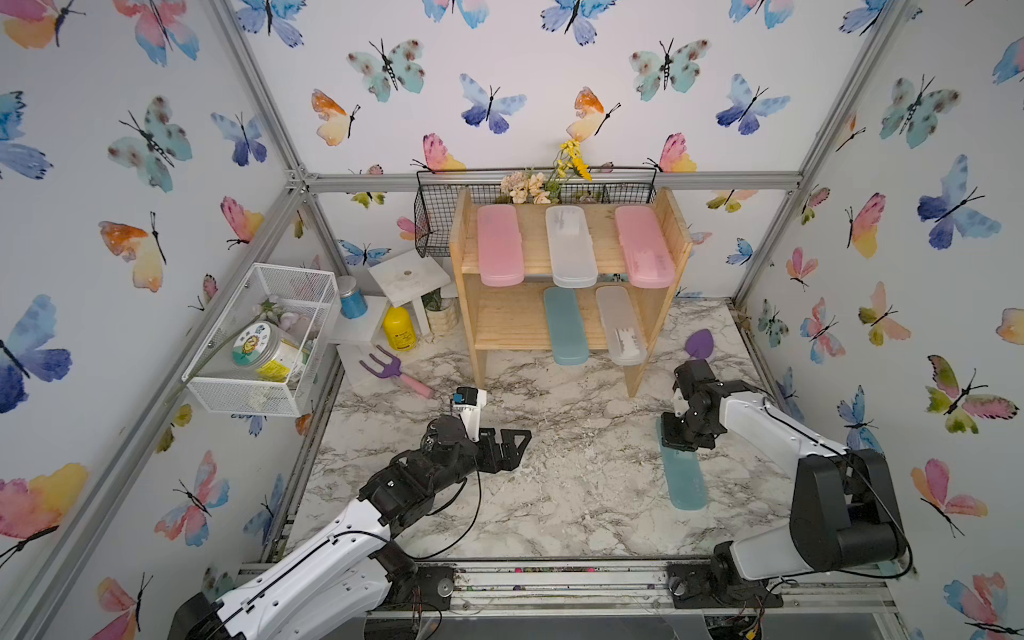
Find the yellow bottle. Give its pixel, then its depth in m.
(399, 331), 1.035 m
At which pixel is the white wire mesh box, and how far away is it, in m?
(263, 355), 0.634 m
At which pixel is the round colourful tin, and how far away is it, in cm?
(258, 343), 64.4 cm
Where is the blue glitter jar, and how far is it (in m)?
(353, 303), 0.959 m
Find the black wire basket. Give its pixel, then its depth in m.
(436, 188), 0.943 m
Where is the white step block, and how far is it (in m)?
(352, 337), 0.967 m
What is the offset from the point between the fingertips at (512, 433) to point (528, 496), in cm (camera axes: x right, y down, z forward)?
3.2, 16.0, 9.9
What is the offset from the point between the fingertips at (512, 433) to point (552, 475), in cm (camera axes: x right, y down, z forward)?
8.4, 12.4, 12.7
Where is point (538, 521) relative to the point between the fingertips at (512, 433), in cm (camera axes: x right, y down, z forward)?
5.2, 20.0, 6.8
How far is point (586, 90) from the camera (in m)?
0.840
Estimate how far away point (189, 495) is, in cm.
67.2
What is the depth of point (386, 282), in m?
0.964
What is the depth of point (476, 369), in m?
0.927
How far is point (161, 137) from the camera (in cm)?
63.9
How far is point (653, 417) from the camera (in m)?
0.990
